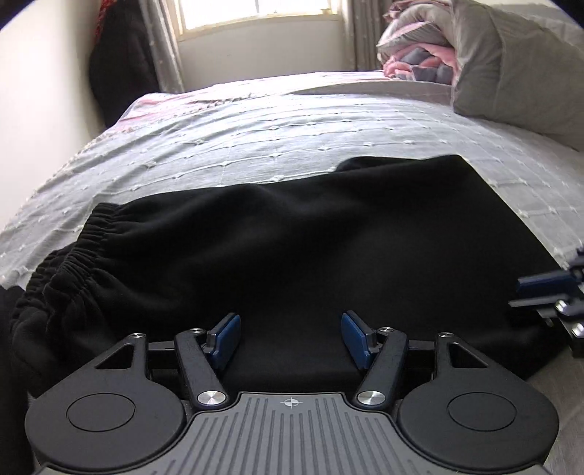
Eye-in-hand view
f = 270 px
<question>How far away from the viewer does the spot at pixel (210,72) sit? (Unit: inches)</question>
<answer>Looks like 66.7 inches.</answer>
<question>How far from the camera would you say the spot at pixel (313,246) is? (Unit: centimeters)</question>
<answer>The camera is 19.5 centimeters from the spot at pixel (313,246).</answer>
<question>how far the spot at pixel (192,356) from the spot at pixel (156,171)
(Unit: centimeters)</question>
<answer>~38.0 centimeters</answer>
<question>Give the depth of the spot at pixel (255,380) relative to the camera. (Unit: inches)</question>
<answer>Roughly 5.0 inches from the viewpoint.</answer>
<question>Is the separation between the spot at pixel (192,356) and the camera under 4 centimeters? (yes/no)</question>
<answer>no</answer>
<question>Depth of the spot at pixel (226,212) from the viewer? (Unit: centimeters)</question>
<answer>Approximately 19.7 centimeters.</answer>
